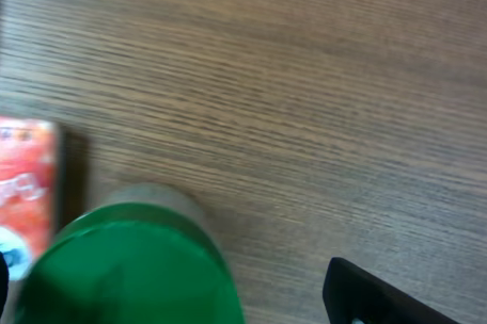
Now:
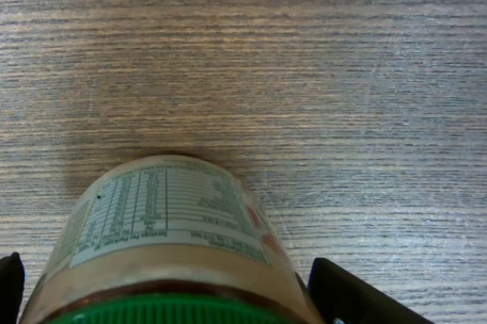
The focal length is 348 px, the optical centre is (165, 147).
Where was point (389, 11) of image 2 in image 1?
[444, 228]
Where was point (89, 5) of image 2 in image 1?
[285, 182]
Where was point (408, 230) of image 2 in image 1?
out of view
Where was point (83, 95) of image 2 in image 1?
[265, 228]
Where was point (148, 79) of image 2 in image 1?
[305, 229]
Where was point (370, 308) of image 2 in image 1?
on the gripper
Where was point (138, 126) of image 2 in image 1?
[290, 255]
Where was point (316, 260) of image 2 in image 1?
on the gripper
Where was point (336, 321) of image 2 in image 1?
on the gripper
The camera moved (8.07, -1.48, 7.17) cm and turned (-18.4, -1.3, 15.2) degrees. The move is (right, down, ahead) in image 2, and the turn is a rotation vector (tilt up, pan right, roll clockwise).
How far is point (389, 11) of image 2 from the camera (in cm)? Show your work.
Same point in image 1: (444, 228)
Lens distortion: small
Corrected for the turn = (444, 228) rotated by (18.4, 1.3, -15.2) degrees = (457, 37)
Shift in x = 457 - 389 = 68 px
Pixels from centre = 457 - 165 = 292 px
Depth = (focal length * move right - pixels from centre * move ahead) / shift = (348 * 8.07 - 292 * 7.17) / 68 = (2808.36 - 2093.64) / 68 = 714.72 / 68 = 10.5 cm
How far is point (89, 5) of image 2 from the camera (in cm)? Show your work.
Same point in image 1: (285, 182)
Lens distortion: small
Corrected for the turn = (285, 182) rotated by (18.4, 1.3, -15.2) degrees = (288, 34)
Shift in x = 288 - 89 = 199 px
Pixels from centre = 288 - 165 = 123 px
Depth = (focal length * move right - pixels from centre * move ahead) / shift = (348 * 8.07 - 123 * 7.17) / 199 = (2808.36 - 881.91) / 199 = 1926.45 / 199 = 9.7 cm
